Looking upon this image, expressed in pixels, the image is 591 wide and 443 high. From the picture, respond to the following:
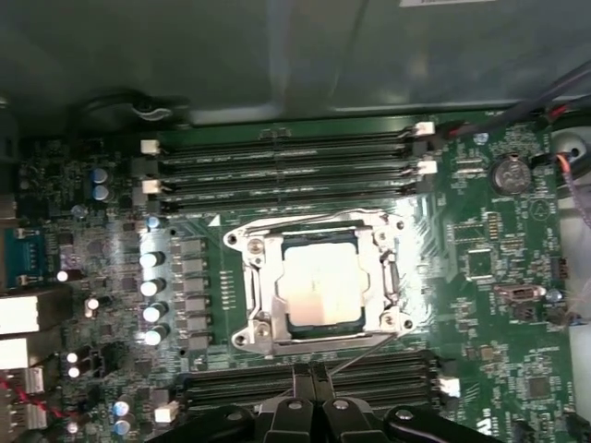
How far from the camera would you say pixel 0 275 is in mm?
181

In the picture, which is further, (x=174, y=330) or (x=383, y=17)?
(x=174, y=330)

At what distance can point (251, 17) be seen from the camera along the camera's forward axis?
4.44 inches

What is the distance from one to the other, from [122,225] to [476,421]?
0.229m

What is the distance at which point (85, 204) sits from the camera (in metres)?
0.199

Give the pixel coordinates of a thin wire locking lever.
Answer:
(362, 355)

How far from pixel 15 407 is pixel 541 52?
29.1cm

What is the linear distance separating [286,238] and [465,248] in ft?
0.339

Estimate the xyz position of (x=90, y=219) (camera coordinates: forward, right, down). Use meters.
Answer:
(0.199, -0.112, -0.004)

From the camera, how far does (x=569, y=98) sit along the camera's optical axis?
207 mm

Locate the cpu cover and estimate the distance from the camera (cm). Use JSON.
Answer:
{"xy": [259, 289], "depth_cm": 19.7}

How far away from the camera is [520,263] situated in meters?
0.211

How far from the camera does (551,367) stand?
0.210 metres

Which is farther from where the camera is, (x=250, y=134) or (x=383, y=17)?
(x=250, y=134)

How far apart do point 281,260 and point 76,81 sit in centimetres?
12.2

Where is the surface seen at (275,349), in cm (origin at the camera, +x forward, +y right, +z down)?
(20.0, -1.1, 6.8)

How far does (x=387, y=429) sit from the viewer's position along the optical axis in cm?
10.1

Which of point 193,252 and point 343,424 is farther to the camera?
point 193,252

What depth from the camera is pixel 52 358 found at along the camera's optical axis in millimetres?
190
